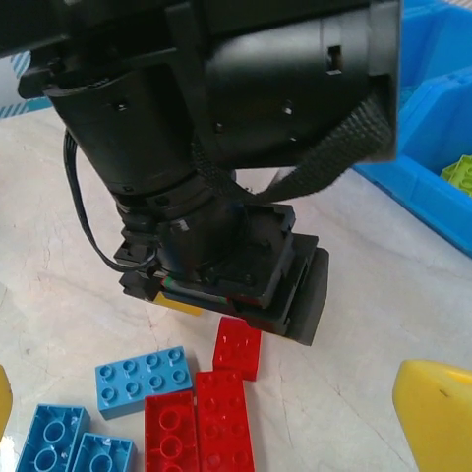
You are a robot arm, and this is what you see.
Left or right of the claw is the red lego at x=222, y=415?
Going by the photo, right.
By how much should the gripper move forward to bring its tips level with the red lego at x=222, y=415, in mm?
About 101 mm, forward only.
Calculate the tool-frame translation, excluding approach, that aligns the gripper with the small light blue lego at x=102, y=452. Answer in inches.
The gripper should go 2.3 in left and 5.9 in down.
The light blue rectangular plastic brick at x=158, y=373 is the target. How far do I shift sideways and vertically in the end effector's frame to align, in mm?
Go 27 mm left and 128 mm down.
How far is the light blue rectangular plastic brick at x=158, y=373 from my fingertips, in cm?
About 18.4 cm straight-line.
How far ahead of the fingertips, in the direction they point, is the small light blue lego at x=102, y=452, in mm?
Around 85 mm to go.
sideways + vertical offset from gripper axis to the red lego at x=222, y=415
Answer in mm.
The sideways and vertical offset from the gripper's axis to the red lego at x=222, y=415 is 16 mm right and 136 mm down.
